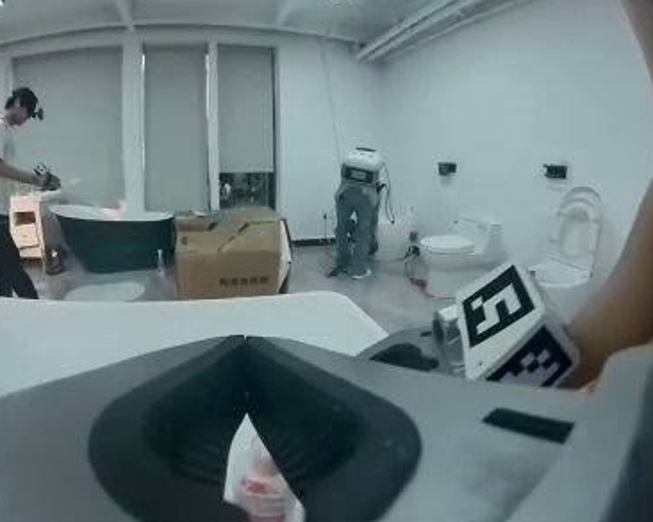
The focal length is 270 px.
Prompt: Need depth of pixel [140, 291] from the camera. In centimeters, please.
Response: Its depth is about 196.9 cm.

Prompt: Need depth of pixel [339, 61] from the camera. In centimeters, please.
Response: Pixel [339, 61] sits about 316.7 cm away.

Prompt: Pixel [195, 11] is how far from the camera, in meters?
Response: Around 1.962 m.

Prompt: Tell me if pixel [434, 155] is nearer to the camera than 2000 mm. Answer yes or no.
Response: no

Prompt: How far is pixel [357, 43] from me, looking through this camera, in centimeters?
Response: The camera is 314.1 cm from pixel [357, 43].

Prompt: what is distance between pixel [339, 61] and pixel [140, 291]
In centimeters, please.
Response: Close to 375.5 cm.

